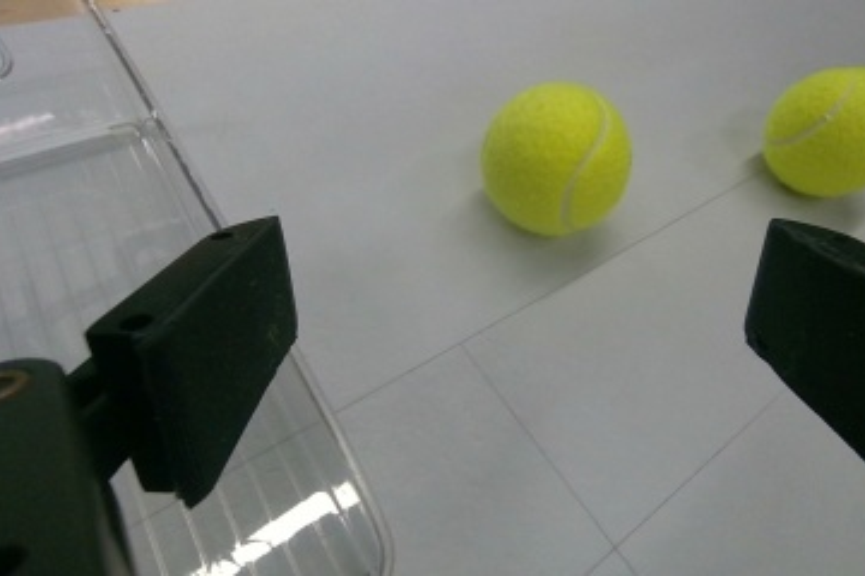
Q: how wide would u say the tennis ball seen at column 556, row 147 is
A: 61 millimeters.
Q: What is the depth value of the tennis ball seen at column 556, row 147?
A: 202 millimeters.
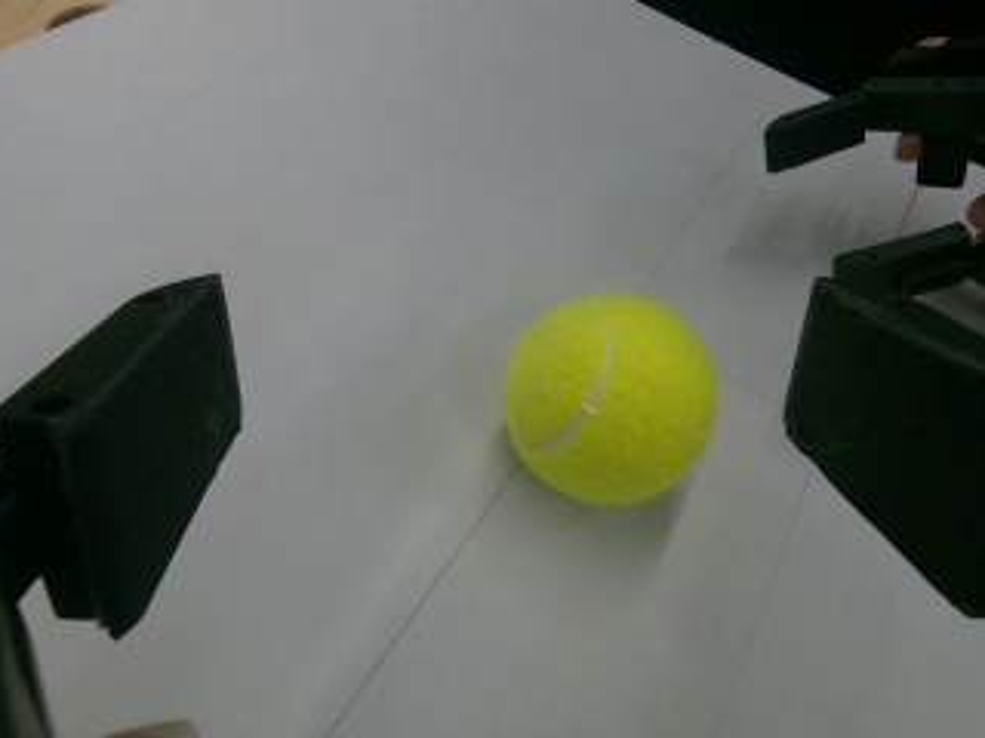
Q: What is the depth value of the tennis ball seen at column 607, row 382?
A: 184 millimeters.
